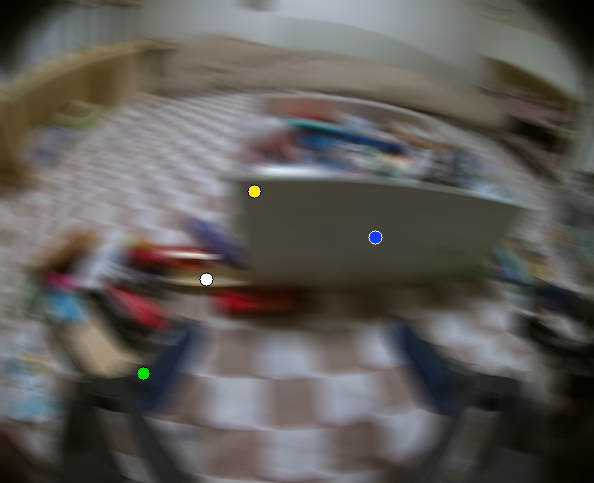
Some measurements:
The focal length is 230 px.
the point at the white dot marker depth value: 18.3 centimeters
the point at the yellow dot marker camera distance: 11.7 centimeters
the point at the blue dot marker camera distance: 15.1 centimeters
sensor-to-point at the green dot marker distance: 6.1 centimeters
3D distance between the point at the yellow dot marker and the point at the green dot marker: 10.1 centimeters
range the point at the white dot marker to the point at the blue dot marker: 13.9 centimeters
